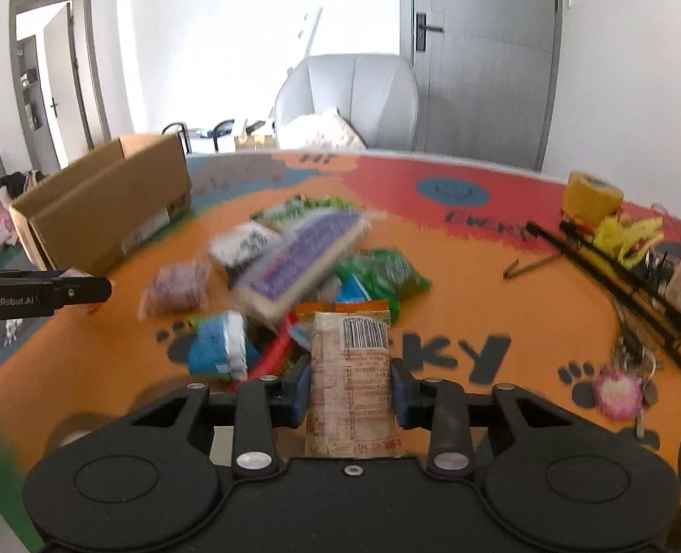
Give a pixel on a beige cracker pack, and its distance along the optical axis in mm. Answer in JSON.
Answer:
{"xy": [351, 373], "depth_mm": 129}

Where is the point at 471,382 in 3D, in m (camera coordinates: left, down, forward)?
(-0.081, 0.066, 0.191)

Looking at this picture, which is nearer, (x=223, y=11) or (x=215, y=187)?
(x=215, y=187)

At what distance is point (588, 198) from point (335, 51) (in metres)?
1.822

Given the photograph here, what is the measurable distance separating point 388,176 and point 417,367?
311 millimetres

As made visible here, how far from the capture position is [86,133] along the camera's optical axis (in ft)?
7.090

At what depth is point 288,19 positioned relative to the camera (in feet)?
5.111

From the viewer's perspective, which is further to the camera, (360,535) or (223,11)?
(223,11)

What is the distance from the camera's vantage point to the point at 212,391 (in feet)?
0.631

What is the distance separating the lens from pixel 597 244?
27.9 cm

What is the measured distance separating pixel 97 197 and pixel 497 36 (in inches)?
75.93

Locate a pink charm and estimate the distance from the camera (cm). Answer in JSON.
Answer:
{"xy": [618, 394], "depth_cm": 15.9}

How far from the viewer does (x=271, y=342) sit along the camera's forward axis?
21.8 centimetres

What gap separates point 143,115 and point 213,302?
2883 mm

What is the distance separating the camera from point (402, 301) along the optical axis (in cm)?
25.2

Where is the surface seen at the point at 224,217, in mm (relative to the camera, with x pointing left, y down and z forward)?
(136, -69, 373)

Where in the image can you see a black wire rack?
(623, 274)

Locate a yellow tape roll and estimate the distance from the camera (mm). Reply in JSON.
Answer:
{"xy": [591, 198], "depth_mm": 314}

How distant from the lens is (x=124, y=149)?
1.315ft

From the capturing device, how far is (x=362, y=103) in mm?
991
